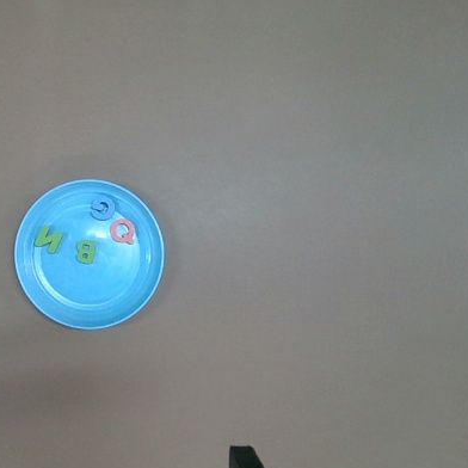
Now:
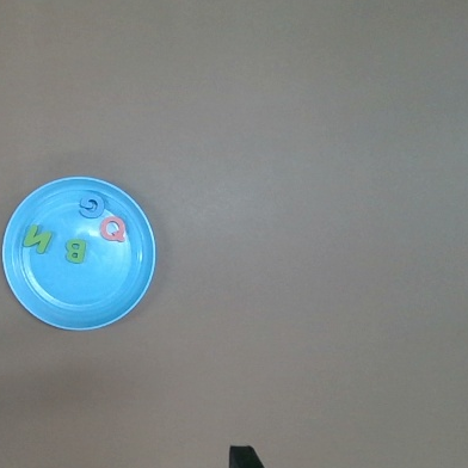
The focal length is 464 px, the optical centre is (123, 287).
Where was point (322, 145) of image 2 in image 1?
[329, 153]
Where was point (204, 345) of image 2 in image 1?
[209, 347]
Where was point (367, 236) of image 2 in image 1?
[370, 244]
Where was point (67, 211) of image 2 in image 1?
[78, 213]
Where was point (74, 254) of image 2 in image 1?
[84, 255]
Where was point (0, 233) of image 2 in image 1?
[12, 232]
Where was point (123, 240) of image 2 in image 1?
[132, 242]
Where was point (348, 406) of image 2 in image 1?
[348, 409]
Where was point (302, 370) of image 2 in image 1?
[305, 373]
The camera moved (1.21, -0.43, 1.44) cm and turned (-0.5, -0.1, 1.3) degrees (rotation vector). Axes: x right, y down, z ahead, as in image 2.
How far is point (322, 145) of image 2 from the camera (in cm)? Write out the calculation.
Same point in image 1: (329, 153)
Lens distortion: small
With the camera's turn undone = (329, 153) rotated by (0.5, 0.1, -1.3) degrees = (327, 144)
Shift in x = 327 − 322 = 5 px, too small to triangulate
Estimated depth ≈ 61.1 cm
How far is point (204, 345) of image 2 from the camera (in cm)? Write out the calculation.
Same point in image 1: (209, 347)
Lens distortion: small
With the camera's turn undone = (209, 347) rotated by (0.5, 0.1, -1.3) degrees = (211, 341)
Shift in x = 211 − 204 = 7 px, too small to triangulate
Estimated depth ≈ 63.0 cm
